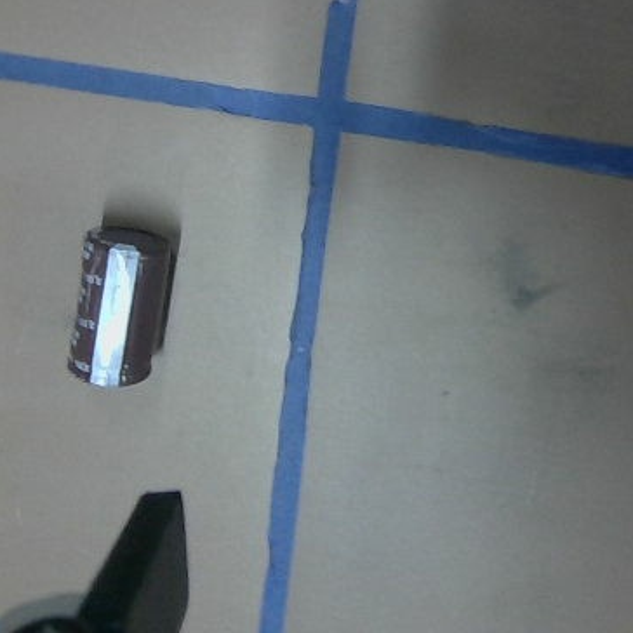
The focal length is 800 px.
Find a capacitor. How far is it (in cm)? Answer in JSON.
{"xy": [126, 259], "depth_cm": 27.0}
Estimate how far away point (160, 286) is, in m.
0.284
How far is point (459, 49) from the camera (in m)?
0.276
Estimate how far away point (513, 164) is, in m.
0.283
